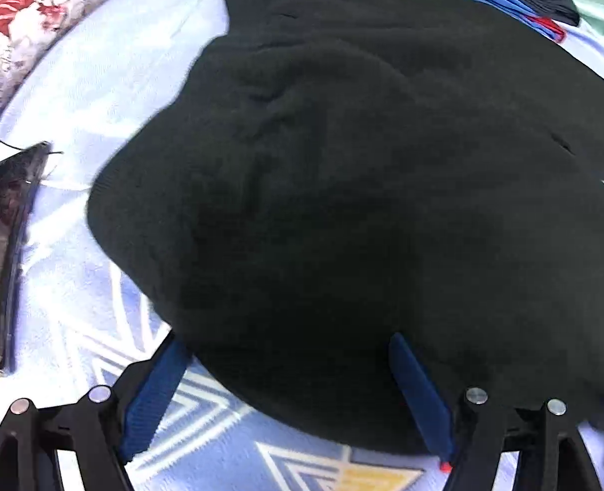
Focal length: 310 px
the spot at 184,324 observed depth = 109 mm
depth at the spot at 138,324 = 114 mm
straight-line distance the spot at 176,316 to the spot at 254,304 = 31 mm
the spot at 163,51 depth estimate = 180 mm
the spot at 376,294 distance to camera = 117 mm
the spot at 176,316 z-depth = 109 mm
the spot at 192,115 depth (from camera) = 137 mm
